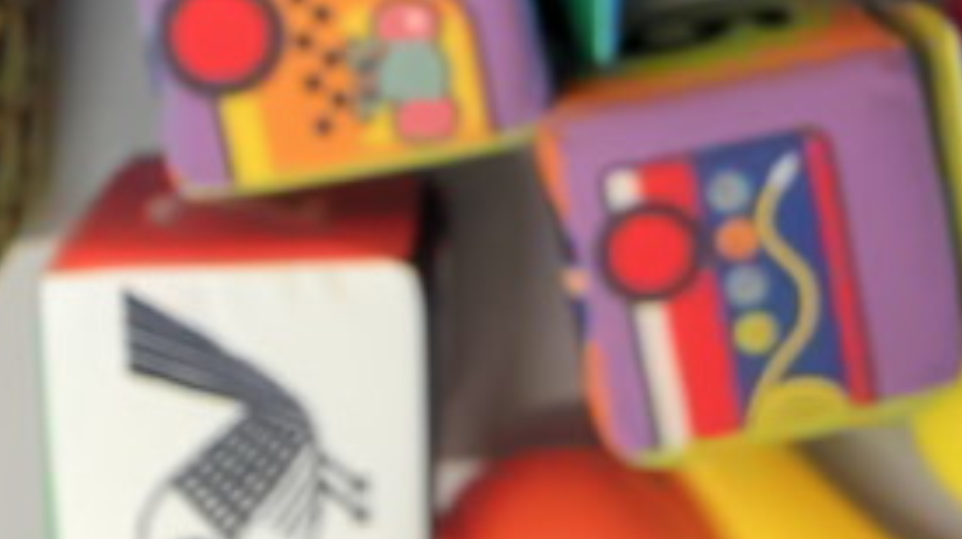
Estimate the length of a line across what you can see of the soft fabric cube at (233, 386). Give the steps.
Real size ≈ 7.5 cm
Edge pixels: (48, 392), (426, 380)
Apparent size = √((426 - 48)² + (392 - 380)²) = 378 px
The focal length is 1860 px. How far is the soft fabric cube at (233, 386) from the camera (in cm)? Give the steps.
Depth = focal length · real size / apparent size = 1860 · 7.5 / 378 = 36.9 cm
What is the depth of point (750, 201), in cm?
36.6
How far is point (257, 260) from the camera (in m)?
0.369
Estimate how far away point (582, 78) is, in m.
0.382
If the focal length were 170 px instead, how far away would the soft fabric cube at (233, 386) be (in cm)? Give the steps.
Depth = focal length · real size / apparent size = 170 · 7.5 / 378 = 3.4 cm
